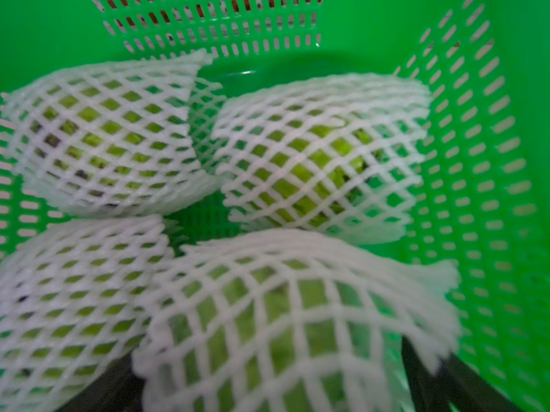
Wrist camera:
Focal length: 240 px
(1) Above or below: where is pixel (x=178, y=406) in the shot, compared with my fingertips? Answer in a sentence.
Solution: In the shot, pixel (x=178, y=406) is below the fingertips.
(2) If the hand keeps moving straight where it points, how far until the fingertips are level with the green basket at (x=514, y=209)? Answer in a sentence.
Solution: The green basket is 0.009 m ahead.
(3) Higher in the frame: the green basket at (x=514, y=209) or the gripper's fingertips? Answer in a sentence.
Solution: The green basket at (x=514, y=209) is higher in the frame.
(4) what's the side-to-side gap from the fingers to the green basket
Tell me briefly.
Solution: About 0.078 m right, I think.
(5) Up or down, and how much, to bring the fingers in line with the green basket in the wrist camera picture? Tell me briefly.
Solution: 0.051 m up.
